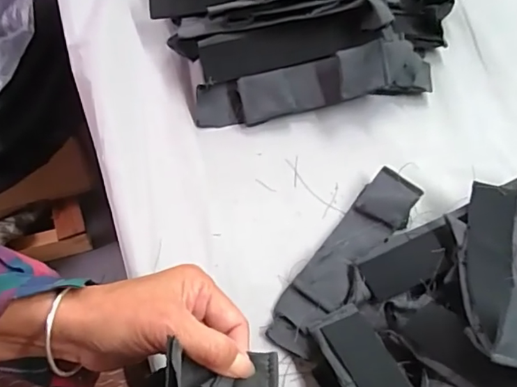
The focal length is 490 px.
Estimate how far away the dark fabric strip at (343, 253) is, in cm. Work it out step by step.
Endpoints: (400, 175), (283, 350)
True size ≈ 19.1 cm
Size in the image = √((400 − 283)² + (350 − 175)²) = 211 px
Depth = focal length × true size / size in the image = 490 × 19.1 / 211 = 44.4 cm
